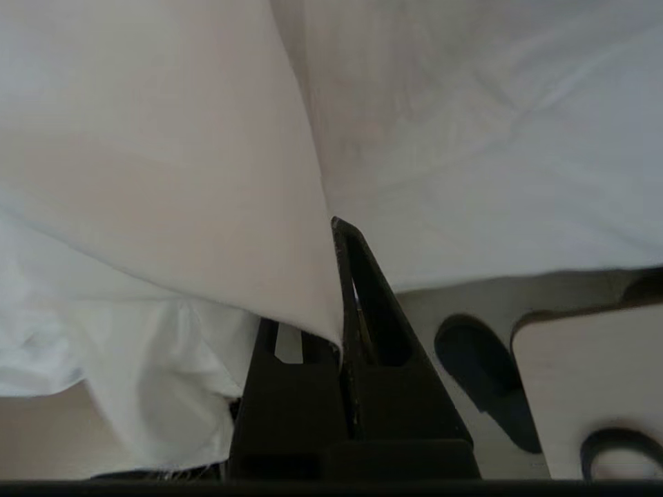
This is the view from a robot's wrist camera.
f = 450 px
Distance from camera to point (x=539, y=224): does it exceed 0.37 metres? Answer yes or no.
No
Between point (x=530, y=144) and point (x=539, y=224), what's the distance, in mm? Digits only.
52
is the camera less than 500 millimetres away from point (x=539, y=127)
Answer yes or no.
Yes
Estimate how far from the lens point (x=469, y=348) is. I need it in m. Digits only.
0.878
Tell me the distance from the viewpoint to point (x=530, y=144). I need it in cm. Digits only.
27.4
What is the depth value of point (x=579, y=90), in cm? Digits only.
26.0
